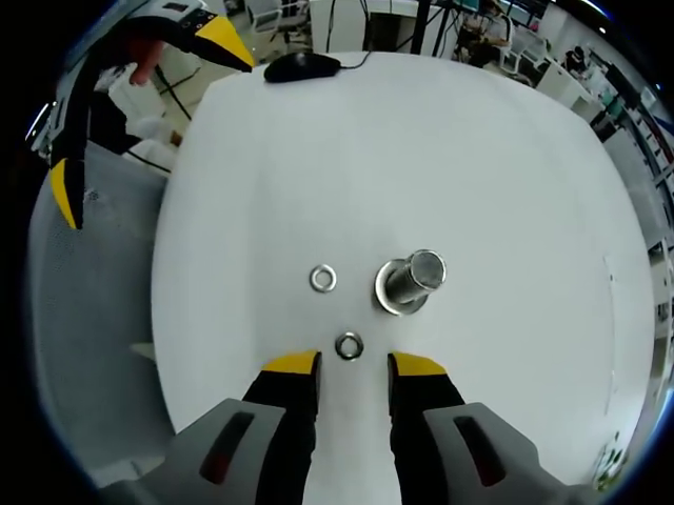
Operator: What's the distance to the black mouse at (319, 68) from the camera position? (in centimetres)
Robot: 22.6 cm
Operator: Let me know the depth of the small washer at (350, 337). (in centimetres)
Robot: 14.4 cm
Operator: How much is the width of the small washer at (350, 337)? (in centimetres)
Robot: 1.8 cm
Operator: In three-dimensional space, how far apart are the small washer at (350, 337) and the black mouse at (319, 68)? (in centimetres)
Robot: 32.8 cm
